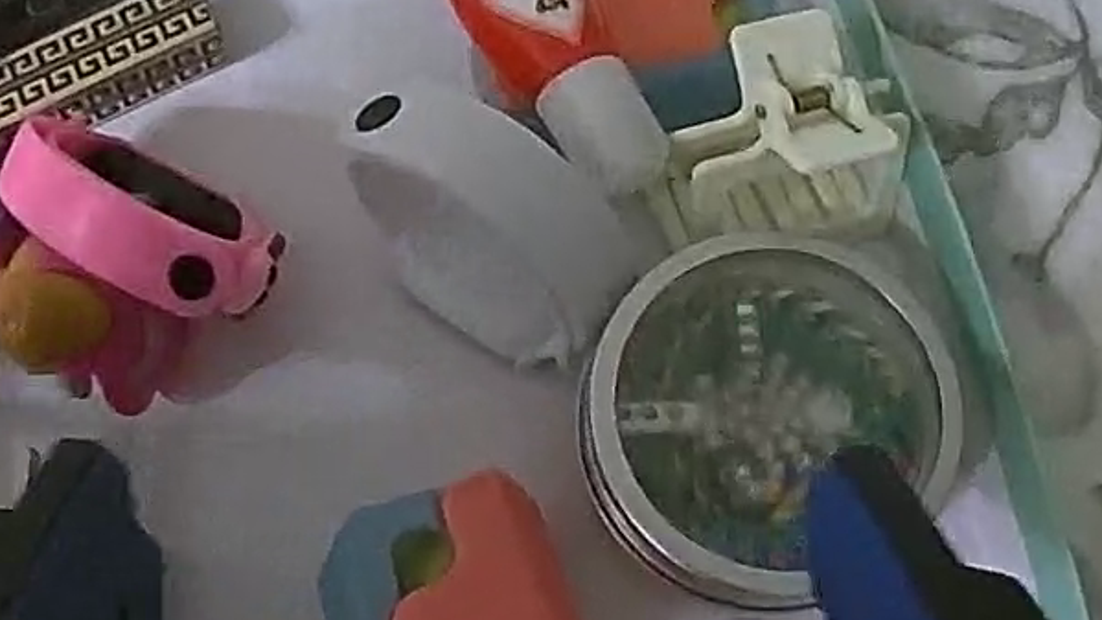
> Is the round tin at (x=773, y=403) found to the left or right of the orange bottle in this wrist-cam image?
right
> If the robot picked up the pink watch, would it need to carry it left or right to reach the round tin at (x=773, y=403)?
right
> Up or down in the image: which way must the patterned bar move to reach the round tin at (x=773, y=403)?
down
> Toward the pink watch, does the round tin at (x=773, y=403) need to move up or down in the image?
up
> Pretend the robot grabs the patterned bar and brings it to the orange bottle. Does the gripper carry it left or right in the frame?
right
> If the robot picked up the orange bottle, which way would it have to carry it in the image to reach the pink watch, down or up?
down
